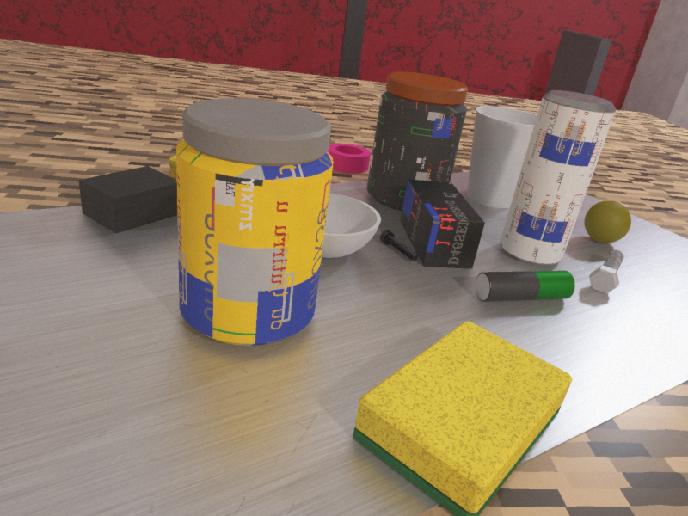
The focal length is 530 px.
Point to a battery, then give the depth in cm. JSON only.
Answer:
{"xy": [524, 285], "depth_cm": 37.6}

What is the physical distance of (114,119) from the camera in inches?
25.95

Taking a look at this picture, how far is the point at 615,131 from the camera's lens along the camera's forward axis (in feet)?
3.295

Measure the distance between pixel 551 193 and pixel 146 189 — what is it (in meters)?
0.311

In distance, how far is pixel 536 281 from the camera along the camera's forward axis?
380mm

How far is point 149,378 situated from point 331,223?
0.216 meters

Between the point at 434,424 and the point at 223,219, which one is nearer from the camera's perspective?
the point at 434,424

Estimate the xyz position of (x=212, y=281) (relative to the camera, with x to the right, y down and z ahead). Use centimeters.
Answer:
(-6.9, 1.2, 28.0)

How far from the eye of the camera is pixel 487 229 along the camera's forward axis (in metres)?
0.501

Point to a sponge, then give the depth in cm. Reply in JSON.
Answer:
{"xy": [462, 415], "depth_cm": 23.9}

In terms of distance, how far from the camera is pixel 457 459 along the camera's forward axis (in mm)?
217

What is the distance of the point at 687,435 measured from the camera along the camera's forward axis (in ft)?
0.938

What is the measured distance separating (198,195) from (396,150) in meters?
0.262

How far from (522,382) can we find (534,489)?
0.162ft

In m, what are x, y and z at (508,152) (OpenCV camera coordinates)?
(0.161, -0.103, 0.521)

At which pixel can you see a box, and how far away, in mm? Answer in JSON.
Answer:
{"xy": [441, 224], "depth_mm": 401}

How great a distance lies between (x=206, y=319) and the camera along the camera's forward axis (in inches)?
11.53

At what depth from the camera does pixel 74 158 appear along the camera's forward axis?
0.527 metres

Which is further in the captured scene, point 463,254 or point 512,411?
point 463,254

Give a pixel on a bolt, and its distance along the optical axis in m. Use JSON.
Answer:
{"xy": [607, 273], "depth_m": 0.409}

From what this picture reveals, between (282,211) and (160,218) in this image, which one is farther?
(160,218)
